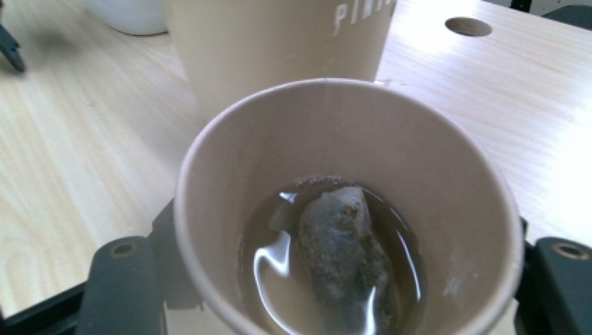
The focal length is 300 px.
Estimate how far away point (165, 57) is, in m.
0.304
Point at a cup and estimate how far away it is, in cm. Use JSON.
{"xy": [253, 45], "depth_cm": 14.7}
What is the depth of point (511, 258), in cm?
6.1
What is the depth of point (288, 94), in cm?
9.6
